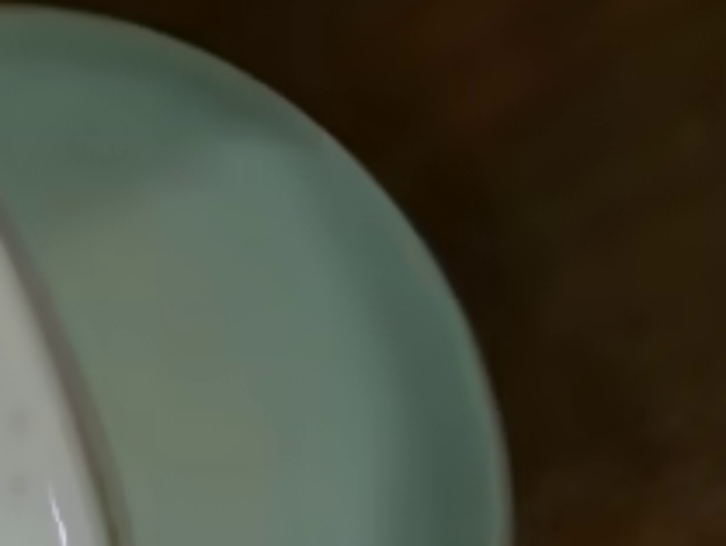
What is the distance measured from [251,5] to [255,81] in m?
0.014

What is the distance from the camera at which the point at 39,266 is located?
216 mm

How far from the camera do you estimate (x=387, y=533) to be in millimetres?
220

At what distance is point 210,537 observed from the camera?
22.3 centimetres

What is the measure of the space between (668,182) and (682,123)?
0.010m

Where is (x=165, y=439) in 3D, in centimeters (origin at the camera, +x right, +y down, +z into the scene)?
(-4.0, 3.3, 22.2)

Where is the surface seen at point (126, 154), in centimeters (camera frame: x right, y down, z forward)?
(-4.5, -2.2, 20.9)

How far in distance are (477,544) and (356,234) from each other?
0.063 m

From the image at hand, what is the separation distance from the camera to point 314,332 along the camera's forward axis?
21.4cm

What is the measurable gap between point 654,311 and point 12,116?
123 millimetres

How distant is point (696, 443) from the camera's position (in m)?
0.217

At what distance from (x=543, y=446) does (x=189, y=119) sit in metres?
0.089

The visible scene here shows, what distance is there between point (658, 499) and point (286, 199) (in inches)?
3.41

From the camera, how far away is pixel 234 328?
21.5 centimetres

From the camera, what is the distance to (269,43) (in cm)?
21.2

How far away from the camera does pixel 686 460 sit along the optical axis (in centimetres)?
21.8

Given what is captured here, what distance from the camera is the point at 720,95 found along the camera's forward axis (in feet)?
0.686

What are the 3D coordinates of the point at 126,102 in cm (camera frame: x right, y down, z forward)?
(-4.4, -3.2, 20.6)
